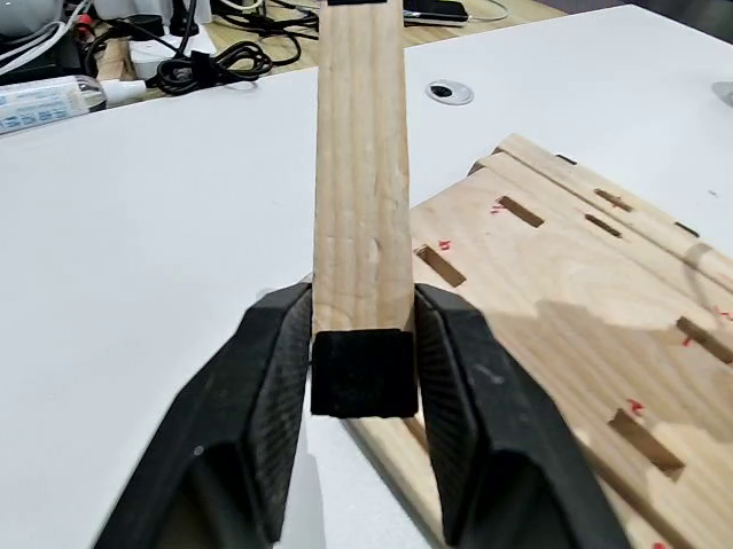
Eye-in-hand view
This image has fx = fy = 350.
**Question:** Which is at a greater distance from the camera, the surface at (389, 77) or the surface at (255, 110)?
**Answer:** the surface at (255, 110)

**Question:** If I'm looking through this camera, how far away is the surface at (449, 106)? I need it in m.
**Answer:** approx. 0.421 m

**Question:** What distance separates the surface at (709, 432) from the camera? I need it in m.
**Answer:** approx. 0.175 m

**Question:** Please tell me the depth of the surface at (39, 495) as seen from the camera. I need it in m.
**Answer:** approx. 0.156 m

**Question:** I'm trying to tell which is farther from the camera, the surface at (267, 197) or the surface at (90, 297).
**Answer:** the surface at (267, 197)

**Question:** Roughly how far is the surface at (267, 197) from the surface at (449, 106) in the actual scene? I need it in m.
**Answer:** approx. 0.259 m

